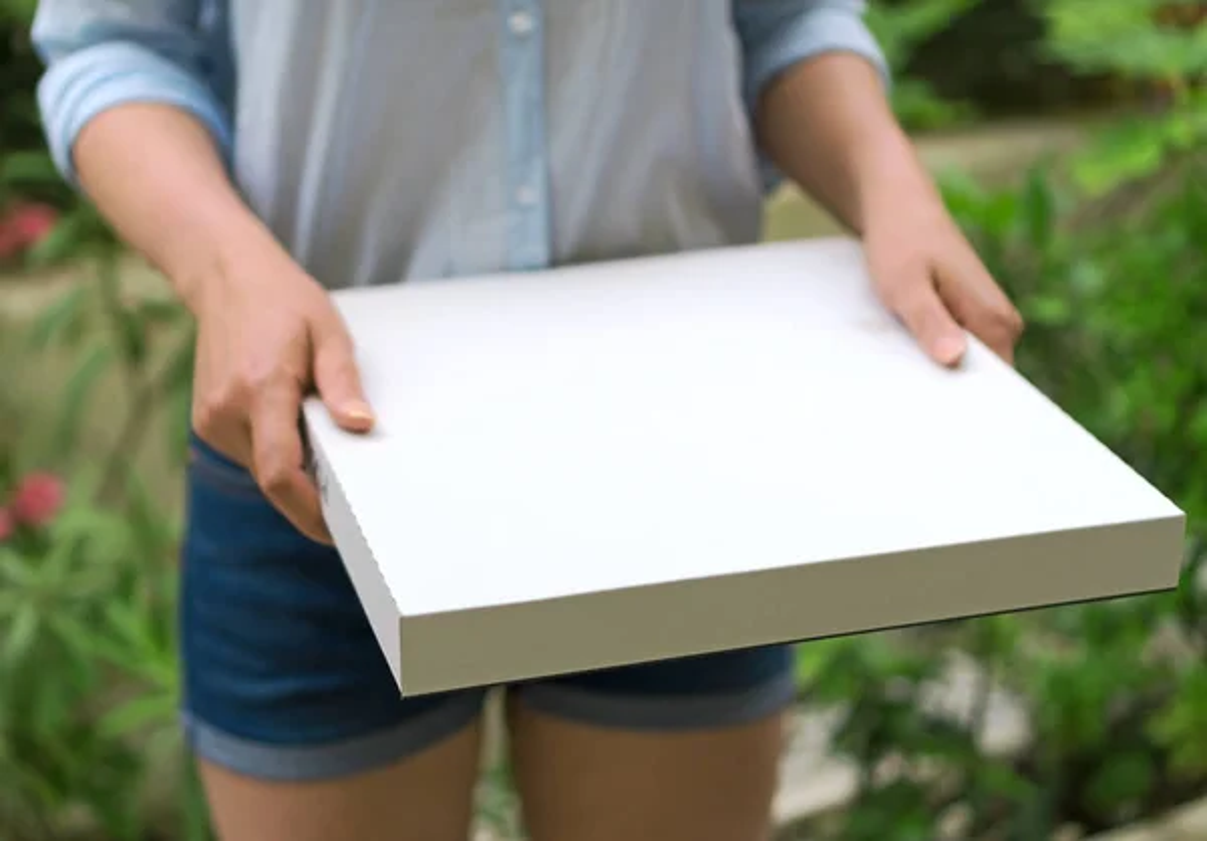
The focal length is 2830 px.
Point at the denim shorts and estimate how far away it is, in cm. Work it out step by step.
Pixel: (338, 673)
Edge pixels: (182, 618), (779, 709)
Apparent size = √((779 - 182)² + (709 - 618)²) = 604 px
Real size ≈ 32.6 cm
Depth = focal length × real size / apparent size = 2830 × 32.6 / 604 = 152.7 cm
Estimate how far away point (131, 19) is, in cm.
150.9
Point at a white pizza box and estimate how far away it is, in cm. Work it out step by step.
Pixel: (699, 469)
Edge pixels: (312, 451), (1181, 518)
Apparent size = √((1181 - 312)² + (518 - 451)²) = 872 px
Real size ≈ 39.8 cm
Depth = focal length × real size / apparent size = 2830 × 39.8 / 872 = 129.2 cm
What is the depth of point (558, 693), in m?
1.562
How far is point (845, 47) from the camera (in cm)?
159.5
